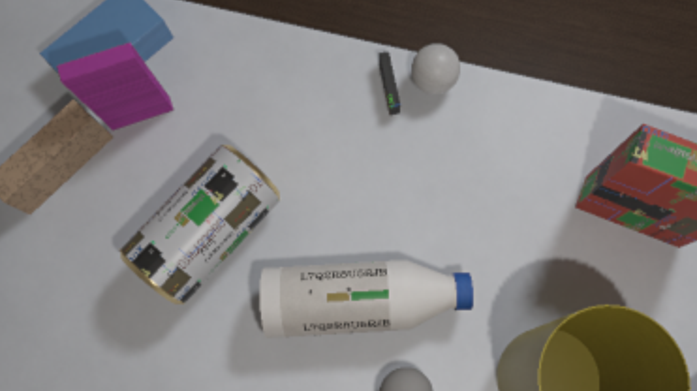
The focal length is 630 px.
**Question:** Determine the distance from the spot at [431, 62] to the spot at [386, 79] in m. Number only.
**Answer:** 0.043

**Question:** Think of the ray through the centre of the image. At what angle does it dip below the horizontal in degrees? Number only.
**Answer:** 74

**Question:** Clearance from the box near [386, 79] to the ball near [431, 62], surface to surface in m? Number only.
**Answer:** 0.015

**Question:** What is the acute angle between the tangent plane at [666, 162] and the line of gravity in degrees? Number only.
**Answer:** 89

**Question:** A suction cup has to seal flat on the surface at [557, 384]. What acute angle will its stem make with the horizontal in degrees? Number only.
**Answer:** 90

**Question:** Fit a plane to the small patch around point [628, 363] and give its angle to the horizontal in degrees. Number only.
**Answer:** 89

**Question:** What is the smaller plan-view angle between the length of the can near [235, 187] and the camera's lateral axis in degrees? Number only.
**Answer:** 49

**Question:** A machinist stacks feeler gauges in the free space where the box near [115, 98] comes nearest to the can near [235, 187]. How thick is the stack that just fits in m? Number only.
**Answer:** 0.071

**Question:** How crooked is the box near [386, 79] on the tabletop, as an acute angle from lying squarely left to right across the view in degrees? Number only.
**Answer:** 80

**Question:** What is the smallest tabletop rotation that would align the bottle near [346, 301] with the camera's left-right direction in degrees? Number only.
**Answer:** 3

